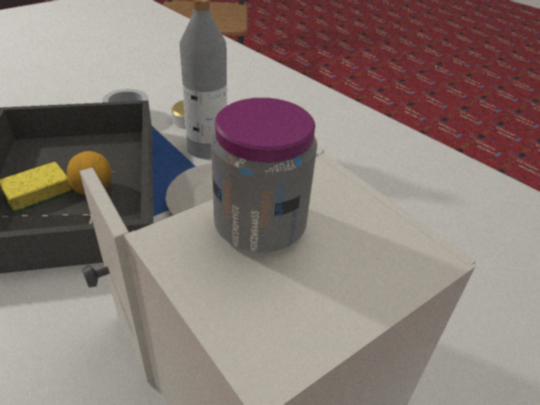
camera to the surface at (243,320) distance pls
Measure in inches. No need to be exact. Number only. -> 14
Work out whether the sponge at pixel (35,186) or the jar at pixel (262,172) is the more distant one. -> sponge
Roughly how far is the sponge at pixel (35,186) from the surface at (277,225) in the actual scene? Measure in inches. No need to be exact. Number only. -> 24
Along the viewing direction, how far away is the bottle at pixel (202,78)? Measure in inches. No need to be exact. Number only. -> 34
